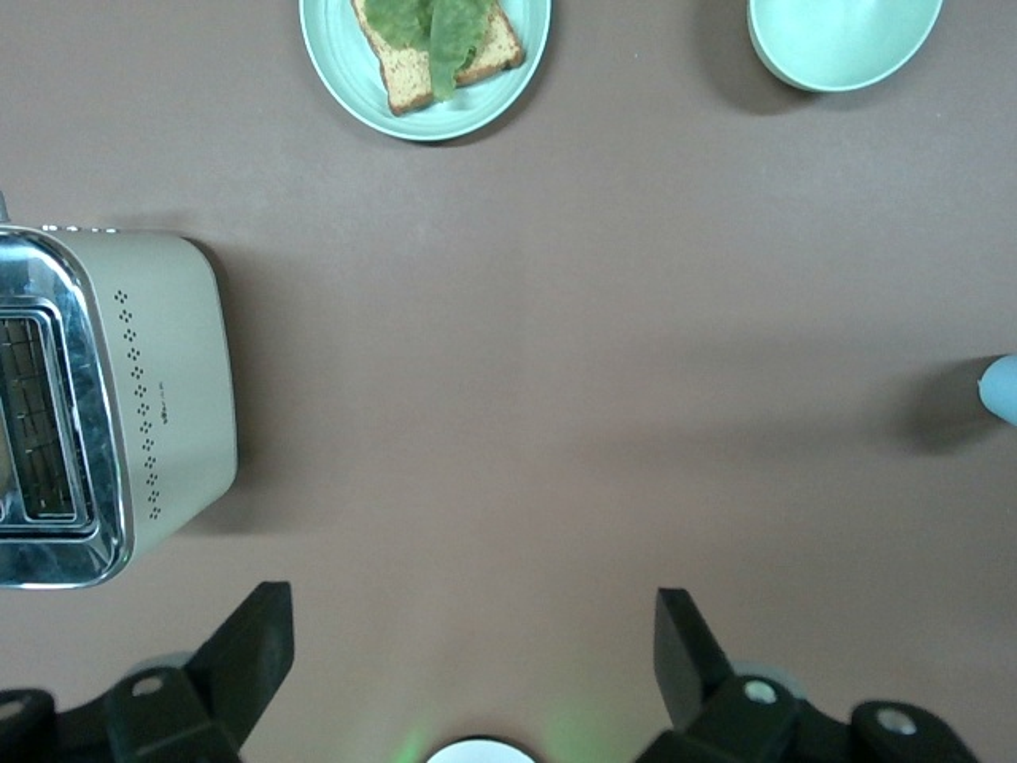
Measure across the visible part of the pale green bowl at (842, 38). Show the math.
True span ≈ 11.9 cm
Opposite edges: (754, 46), (922, 46)
Span in the image = 922 - 754 = 168 px
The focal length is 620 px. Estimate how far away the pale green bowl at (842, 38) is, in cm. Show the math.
Depth = focal length * true span / span in the image = 620 * 11.9 / 168 = 43.9 cm
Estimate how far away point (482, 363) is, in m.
0.562
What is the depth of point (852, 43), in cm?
47.8
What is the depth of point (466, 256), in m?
0.542
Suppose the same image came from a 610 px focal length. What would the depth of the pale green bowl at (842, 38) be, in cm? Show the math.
Depth = focal length * true span / span in the image = 610 * 11.9 / 168 = 43.2 cm
